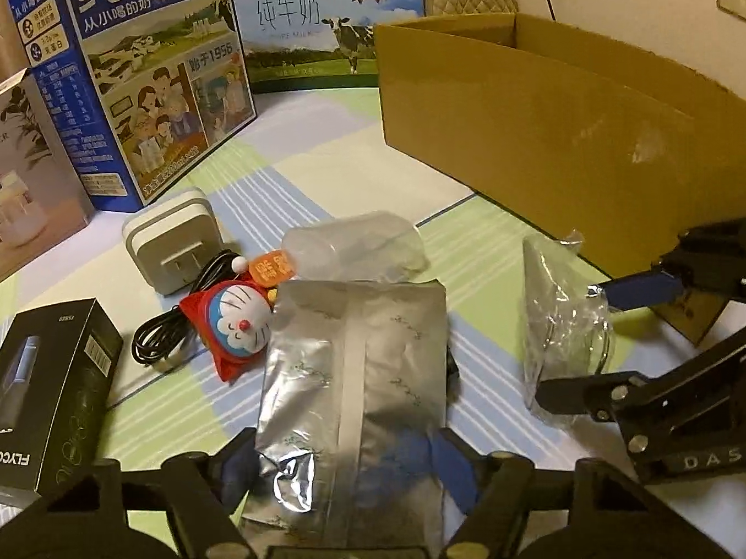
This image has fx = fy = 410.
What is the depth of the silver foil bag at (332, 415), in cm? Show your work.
Actual size ≈ 7.0 cm
Edges: (260, 414), (444, 419)
Size in the image = sqrt((444 - 260)^2 + (419 - 414)^2) = 184 px
Depth = focal length * actual size / size in the image = 410 * 7.0 / 184 = 15.6 cm
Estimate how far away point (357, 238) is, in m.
0.251
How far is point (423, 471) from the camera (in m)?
0.144
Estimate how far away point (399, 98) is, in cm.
32.4
